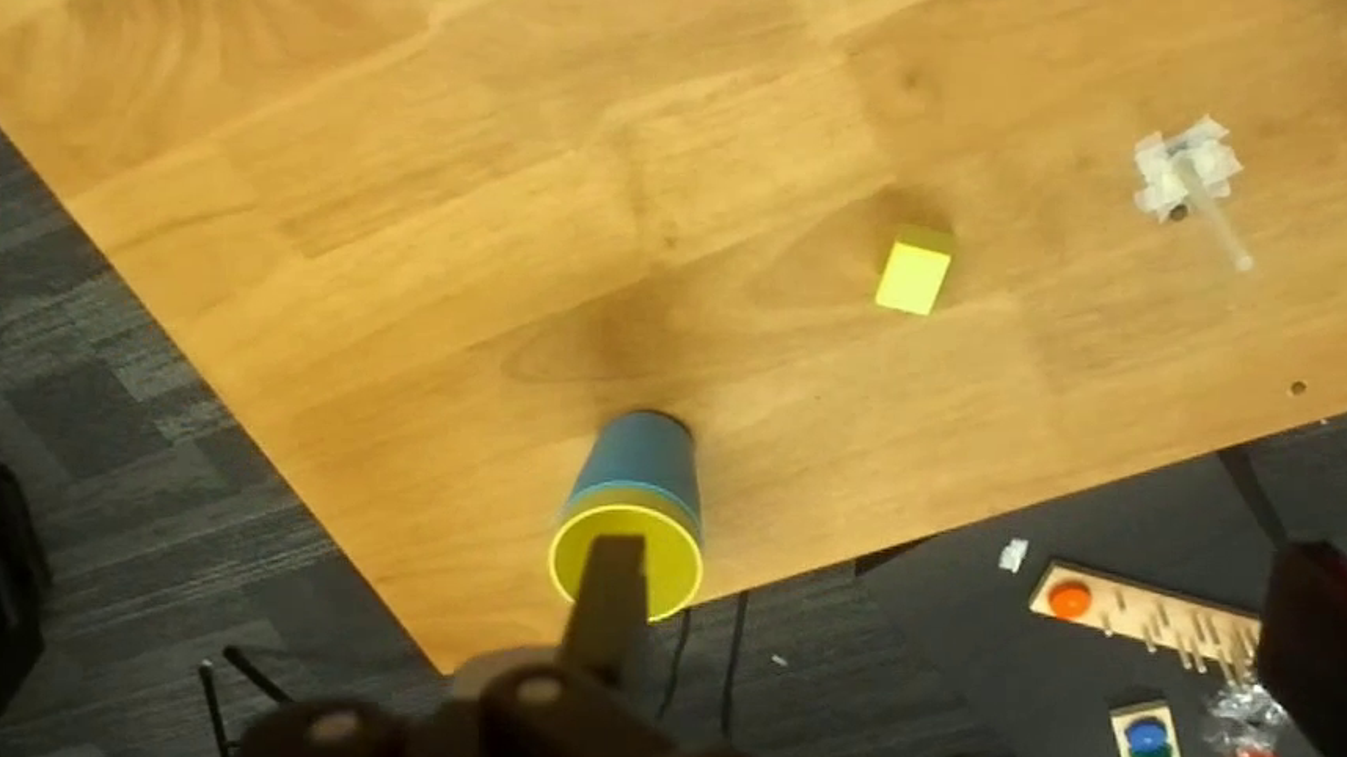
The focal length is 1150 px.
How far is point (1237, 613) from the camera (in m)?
1.027
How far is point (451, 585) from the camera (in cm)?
74.1
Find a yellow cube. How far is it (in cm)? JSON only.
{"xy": [922, 255], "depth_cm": 56.1}
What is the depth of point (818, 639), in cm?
175.0
